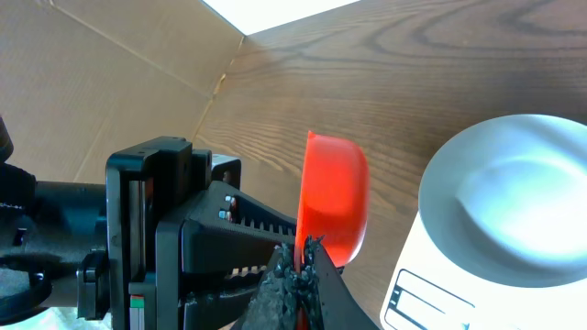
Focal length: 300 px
I need to know which is nearer the camera, pixel (415, 185) or pixel (230, 204). Format: JSON Answer: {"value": "pixel (230, 204)"}
What's the 3D distance pixel (292, 77) to pixel (367, 49) (mm)? A rough figure will do. Format: JSON Answer: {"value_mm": 179}
Pixel (267, 187) and pixel (72, 143): distance (mm)? A rough figure will do. Format: JSON Answer: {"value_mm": 513}
Please determine whether pixel (267, 187) is closer to the camera than pixel (469, 312). Format: JSON Answer: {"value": false}
Which one is closer up, pixel (292, 77) or pixel (367, 49)? Format: JSON Answer: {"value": "pixel (367, 49)"}
Quick one: depth of pixel (72, 143) (mm)? A rough figure will do. Format: JSON Answer: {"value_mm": 698}
What's the spatial distance between pixel (230, 204) and pixel (415, 185) (mm)? A rough figure will do. Format: JSON Answer: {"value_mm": 253}
